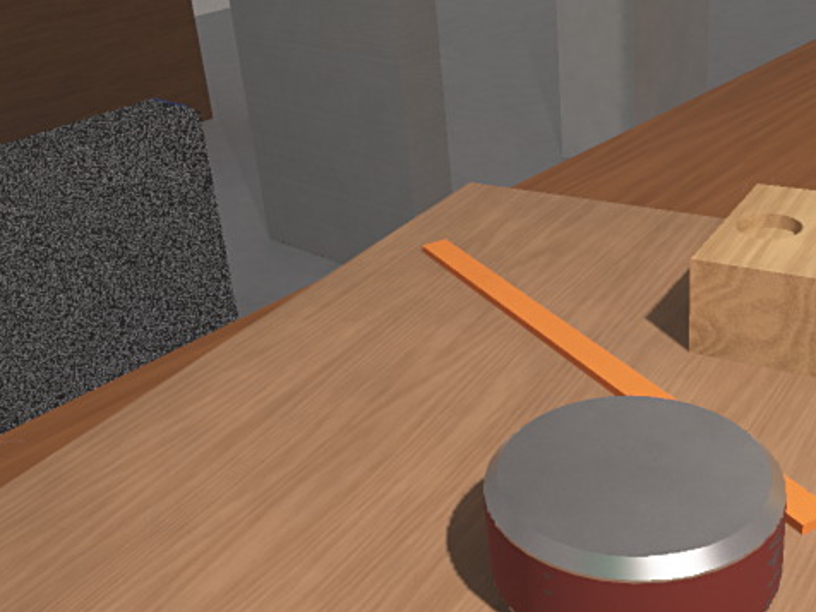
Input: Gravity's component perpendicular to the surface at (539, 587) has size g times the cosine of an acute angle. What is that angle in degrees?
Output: 90°.
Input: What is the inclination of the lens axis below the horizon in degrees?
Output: 27°.
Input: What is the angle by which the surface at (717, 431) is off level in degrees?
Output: 0°.
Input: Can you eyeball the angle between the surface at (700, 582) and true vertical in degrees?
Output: 2°.
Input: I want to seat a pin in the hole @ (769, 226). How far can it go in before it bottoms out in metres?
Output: 0.006 meters.
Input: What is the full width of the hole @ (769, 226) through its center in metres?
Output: 0.026 meters.
